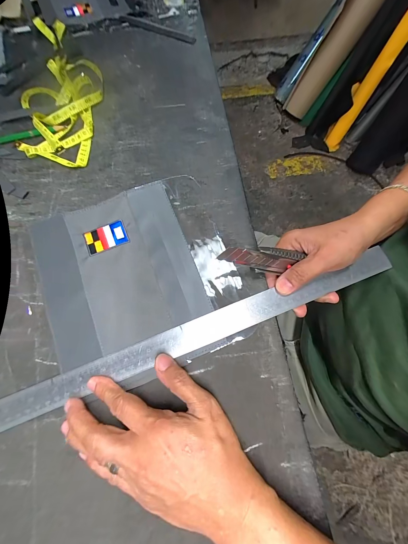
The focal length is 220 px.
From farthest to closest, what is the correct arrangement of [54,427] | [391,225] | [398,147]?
[398,147], [391,225], [54,427]

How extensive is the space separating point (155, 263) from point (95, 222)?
0.314 ft

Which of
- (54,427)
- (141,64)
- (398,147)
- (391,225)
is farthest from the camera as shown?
(398,147)

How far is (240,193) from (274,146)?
139.5 cm

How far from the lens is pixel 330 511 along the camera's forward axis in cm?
89.6

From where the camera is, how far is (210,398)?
0.209 meters

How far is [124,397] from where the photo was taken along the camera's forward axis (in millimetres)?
207

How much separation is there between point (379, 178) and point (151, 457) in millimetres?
1789

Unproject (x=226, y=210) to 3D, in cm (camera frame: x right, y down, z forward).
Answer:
(2.9, -7.9, 28.4)

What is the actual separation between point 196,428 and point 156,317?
0.112m

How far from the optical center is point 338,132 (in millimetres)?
1341

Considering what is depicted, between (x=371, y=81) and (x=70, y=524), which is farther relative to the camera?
(x=371, y=81)

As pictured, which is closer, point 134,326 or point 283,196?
point 134,326

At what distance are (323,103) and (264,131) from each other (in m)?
0.346

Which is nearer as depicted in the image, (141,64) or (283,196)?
(141,64)

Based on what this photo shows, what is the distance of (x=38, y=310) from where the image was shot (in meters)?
0.254

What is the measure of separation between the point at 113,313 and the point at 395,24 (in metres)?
1.832

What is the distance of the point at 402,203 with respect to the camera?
0.265 meters

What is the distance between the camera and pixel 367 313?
0.883 feet

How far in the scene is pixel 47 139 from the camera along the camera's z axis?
314 mm

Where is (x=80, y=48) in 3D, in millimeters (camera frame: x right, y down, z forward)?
(-209, -378, 374)

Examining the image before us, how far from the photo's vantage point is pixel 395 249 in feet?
0.913

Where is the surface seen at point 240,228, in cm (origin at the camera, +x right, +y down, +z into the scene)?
(4.6, -5.4, 27.7)
